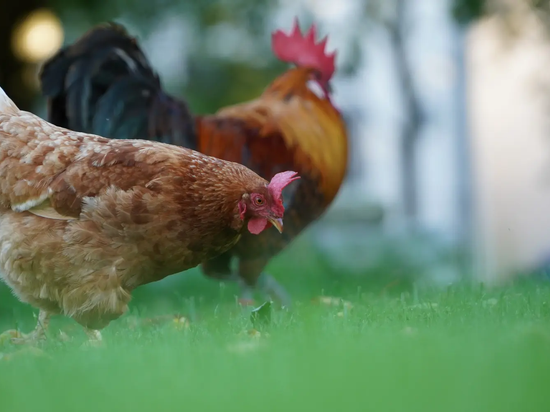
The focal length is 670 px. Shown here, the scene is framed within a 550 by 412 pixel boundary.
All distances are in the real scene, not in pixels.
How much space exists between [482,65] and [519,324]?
25.1 ft

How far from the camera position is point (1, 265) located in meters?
3.61

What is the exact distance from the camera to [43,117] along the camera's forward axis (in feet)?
36.0

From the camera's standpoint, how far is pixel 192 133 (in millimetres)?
5071

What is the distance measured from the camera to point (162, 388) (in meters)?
2.48

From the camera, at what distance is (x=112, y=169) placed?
347 centimetres

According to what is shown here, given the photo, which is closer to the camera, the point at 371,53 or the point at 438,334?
the point at 438,334

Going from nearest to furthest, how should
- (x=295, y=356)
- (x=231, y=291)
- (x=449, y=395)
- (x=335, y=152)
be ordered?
(x=449, y=395) → (x=295, y=356) → (x=335, y=152) → (x=231, y=291)

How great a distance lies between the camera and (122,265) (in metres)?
3.39

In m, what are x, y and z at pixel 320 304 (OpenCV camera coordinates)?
(0.31, 0.67, 4.58)

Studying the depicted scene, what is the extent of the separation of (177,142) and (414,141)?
256 inches

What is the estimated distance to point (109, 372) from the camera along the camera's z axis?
8.87 feet

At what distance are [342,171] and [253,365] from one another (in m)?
2.91

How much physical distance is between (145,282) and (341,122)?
2571 mm

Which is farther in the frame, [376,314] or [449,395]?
[376,314]

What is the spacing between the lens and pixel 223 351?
119 inches

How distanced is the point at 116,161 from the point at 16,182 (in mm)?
557

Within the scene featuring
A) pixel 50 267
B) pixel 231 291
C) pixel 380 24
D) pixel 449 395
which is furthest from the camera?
pixel 380 24

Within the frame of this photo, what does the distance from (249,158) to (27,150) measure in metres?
1.79

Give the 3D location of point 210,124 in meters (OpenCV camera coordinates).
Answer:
(-0.49, -0.62, 5.09)

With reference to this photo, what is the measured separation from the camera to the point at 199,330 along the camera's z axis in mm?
3733

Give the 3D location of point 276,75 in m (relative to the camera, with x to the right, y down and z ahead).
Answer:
(0.02, -2.12, 10.88)

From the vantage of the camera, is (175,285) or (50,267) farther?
(175,285)
